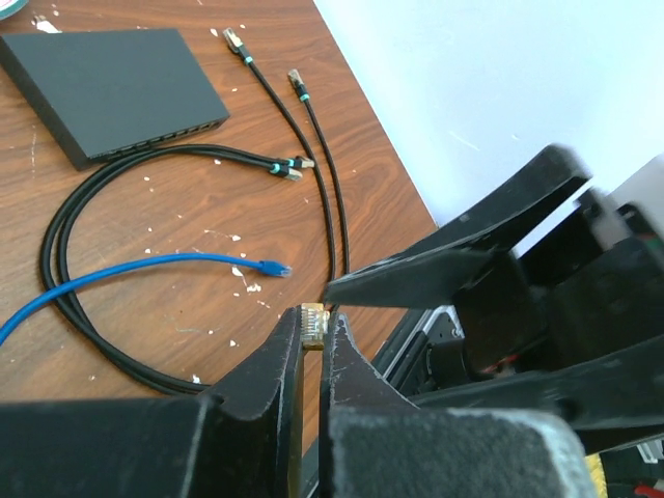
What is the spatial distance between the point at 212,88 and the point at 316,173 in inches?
6.54

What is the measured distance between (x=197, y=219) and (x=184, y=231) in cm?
2.0

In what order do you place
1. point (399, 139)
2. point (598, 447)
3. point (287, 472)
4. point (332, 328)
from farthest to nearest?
point (399, 139), point (598, 447), point (332, 328), point (287, 472)

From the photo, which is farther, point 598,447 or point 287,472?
point 598,447

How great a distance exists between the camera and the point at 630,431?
0.133m

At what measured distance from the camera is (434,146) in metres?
0.729

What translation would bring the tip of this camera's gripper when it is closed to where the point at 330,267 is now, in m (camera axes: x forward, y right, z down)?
(0.342, -0.002, -0.007)

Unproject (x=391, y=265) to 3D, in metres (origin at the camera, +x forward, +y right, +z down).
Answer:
(0.182, 0.024, 0.006)

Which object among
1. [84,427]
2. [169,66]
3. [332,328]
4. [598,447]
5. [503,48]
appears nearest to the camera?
[84,427]

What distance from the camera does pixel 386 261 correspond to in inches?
7.27

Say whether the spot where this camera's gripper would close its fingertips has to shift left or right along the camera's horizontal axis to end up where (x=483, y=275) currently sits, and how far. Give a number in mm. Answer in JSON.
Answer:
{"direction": "right", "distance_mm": 81}

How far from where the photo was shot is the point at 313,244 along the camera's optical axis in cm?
48.3

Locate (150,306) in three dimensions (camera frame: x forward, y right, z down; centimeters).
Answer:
(32.3, -15.1, 4.3)

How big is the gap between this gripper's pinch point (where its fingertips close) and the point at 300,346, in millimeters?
39

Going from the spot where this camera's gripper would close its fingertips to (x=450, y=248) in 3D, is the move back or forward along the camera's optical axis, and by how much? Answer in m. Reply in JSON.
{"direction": "forward", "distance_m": 0.028}

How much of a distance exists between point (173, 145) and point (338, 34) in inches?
18.31

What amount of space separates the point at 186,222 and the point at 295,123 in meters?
0.223

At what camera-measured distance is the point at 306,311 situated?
0.138m

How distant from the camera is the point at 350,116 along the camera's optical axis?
25.15 inches

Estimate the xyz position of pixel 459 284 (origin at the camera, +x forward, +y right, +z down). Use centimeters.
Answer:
(20.2, 6.0, 1.6)

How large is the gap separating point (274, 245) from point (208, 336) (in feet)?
0.417

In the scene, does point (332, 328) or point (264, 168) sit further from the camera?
point (264, 168)

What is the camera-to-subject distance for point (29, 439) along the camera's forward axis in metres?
0.031

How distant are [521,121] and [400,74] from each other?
0.723ft

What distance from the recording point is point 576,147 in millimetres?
620

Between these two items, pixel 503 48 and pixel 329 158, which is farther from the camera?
pixel 503 48

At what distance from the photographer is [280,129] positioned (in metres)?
0.506
